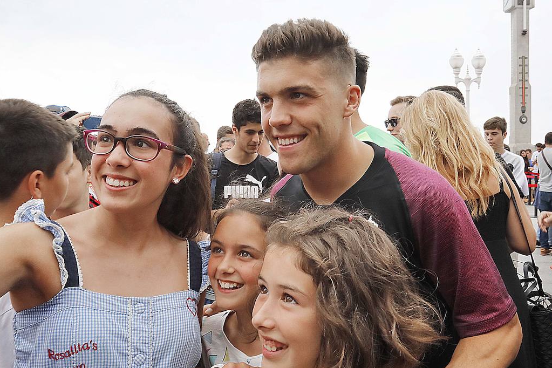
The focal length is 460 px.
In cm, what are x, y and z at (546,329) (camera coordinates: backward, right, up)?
(-287, 175, -94)

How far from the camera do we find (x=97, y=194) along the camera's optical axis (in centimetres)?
167

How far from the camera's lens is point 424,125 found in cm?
284

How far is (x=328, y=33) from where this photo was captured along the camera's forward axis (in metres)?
1.78

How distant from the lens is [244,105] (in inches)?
205

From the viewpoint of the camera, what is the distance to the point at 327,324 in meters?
1.31

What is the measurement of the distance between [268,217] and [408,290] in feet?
2.17

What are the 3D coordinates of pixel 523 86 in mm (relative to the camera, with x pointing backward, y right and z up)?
(-18033, 9876, 3897)

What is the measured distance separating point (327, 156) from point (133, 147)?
0.69m

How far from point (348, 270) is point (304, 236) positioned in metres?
0.17

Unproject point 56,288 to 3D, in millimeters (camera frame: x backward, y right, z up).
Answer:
(-1478, -675, -325)

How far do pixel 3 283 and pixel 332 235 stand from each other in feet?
3.09

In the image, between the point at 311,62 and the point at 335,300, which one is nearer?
the point at 335,300

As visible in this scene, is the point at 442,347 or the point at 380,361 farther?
the point at 442,347

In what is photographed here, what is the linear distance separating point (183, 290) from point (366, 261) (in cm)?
72

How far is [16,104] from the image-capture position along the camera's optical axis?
2258mm

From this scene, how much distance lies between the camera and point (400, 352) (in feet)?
4.33

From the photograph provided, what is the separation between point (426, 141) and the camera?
2820mm

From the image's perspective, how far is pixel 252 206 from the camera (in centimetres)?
196

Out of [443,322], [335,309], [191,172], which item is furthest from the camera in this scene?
[191,172]

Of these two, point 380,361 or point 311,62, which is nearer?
point 380,361

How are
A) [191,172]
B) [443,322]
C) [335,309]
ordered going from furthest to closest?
[191,172] > [443,322] > [335,309]

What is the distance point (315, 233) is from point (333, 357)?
0.37 meters
